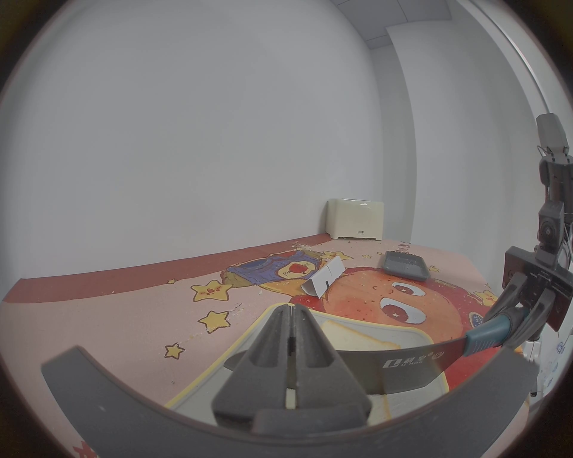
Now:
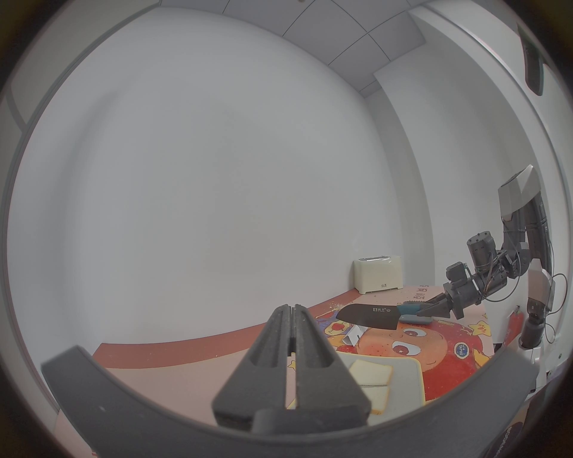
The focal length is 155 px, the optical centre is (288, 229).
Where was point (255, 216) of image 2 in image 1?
[202, 108]
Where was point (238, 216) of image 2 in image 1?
[179, 105]
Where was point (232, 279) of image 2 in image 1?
[156, 186]
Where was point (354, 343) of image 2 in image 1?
[321, 293]
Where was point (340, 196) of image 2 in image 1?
[324, 122]
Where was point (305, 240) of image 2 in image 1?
[269, 155]
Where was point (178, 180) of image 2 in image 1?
[117, 64]
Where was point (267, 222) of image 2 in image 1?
[219, 119]
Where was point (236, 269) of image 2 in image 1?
[162, 173]
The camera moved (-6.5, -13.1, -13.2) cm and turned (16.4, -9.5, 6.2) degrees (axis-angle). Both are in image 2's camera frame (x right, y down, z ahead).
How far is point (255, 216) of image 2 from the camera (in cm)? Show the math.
Same point in image 1: (202, 108)
Lens distortion: too large to triangulate
Depth by eye ≈ 51.4 cm
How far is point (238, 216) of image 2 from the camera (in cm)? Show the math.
Same point in image 1: (179, 105)
Lens distortion: too large to triangulate
Depth by eye ≈ 48.1 cm
